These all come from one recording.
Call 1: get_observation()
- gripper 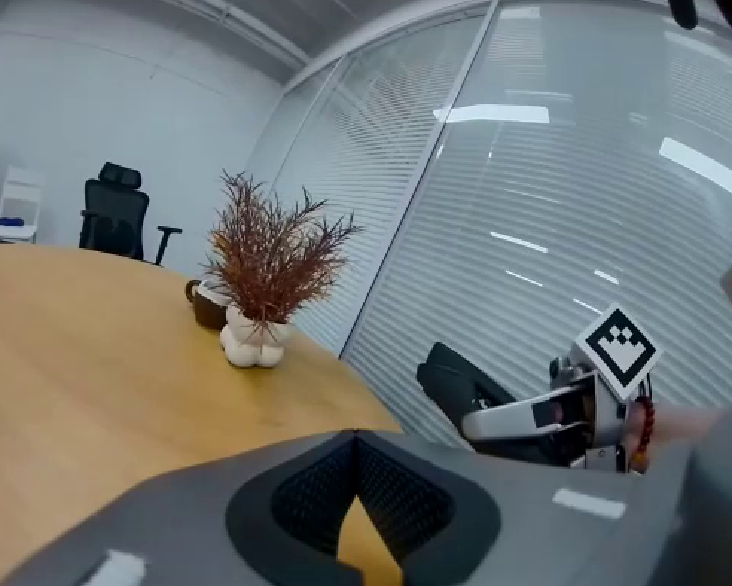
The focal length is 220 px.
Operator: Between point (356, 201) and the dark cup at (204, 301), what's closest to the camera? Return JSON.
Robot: {"answer": "dark cup at (204, 301)"}
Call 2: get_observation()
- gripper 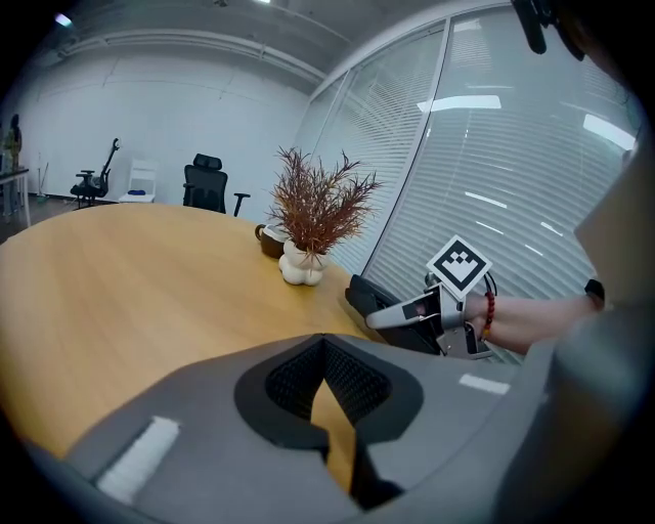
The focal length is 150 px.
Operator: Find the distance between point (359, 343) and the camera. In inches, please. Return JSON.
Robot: {"answer_in": 3.6}
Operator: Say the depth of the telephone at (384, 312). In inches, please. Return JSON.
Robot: {"answer_in": 8.2}
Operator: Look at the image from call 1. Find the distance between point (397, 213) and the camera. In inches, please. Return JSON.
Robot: {"answer_in": 25.2}
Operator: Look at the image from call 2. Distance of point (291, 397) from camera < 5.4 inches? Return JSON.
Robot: {"answer": true}
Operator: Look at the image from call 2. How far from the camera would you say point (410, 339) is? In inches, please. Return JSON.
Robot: {"answer_in": 7.5}
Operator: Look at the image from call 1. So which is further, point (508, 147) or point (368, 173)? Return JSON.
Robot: {"answer": "point (368, 173)"}
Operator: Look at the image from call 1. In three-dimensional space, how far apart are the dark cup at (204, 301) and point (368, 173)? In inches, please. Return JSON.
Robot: {"answer_in": 26.8}
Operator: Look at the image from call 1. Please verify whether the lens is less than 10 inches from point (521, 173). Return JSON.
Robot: {"answer": false}
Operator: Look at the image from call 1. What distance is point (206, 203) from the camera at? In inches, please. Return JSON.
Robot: {"answer_in": 75.4}
